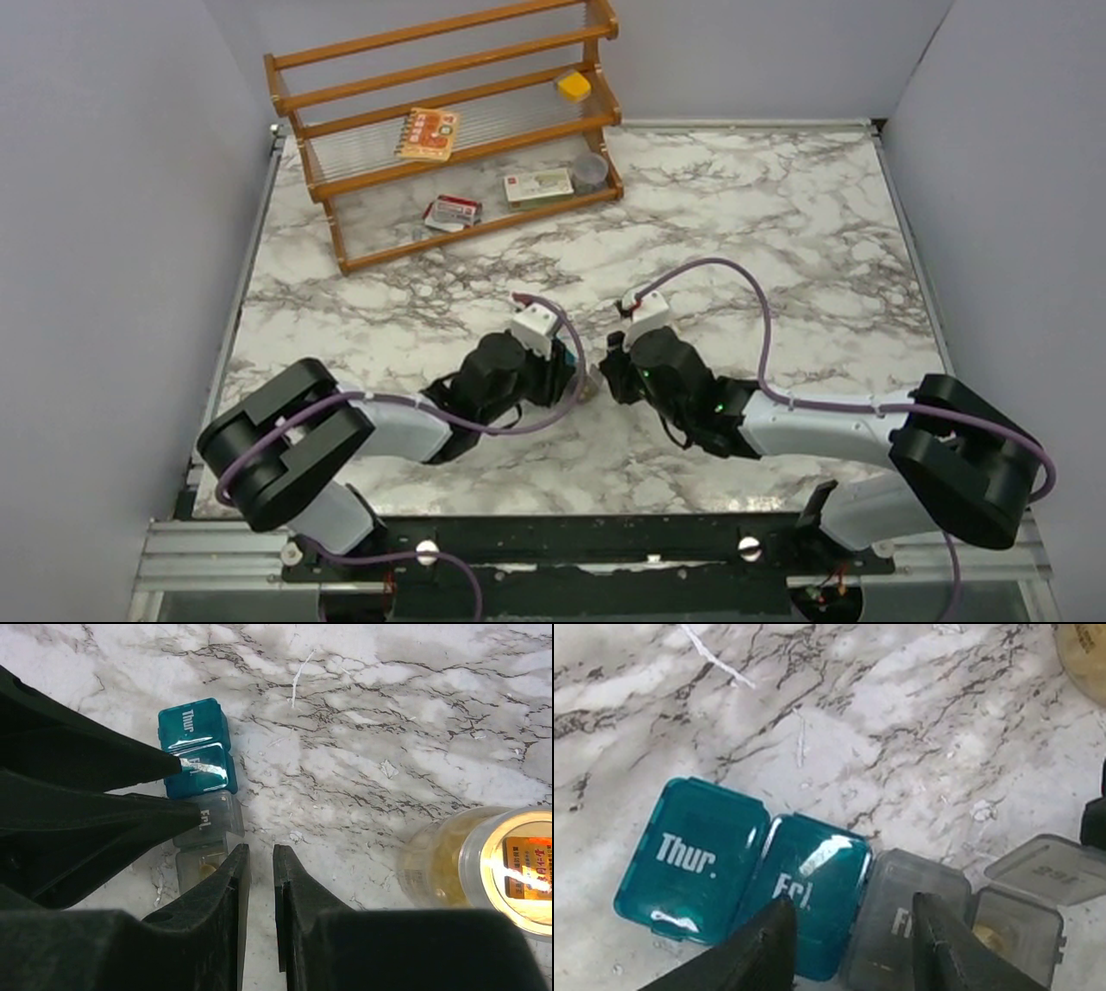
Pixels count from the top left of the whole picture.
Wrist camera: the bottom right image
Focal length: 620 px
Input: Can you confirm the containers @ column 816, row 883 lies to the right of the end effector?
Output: no
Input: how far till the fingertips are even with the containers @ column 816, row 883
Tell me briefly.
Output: The approach depth from the fingertips to the containers @ column 816, row 883 is about 0.9 cm.
